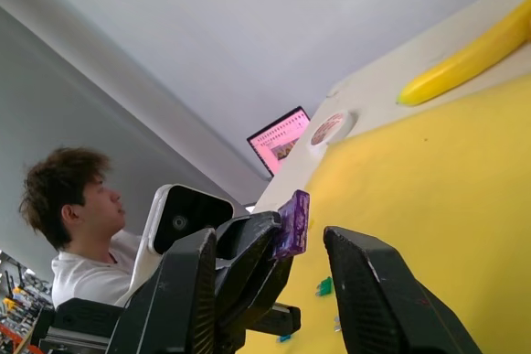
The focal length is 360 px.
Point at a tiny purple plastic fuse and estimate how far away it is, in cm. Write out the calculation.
Location: (293, 224)
Edge pixels: (288, 258), (292, 195)
Apparent size = √((292 − 288)² + (258 − 195)²) = 63 px
Actual size ≈ 1.9 cm
Depth = focal length × actual size / apparent size = 360 × 1.9 / 63 = 10.9 cm
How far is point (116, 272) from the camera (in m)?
0.85
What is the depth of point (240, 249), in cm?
11.9
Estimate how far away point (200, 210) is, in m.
0.22
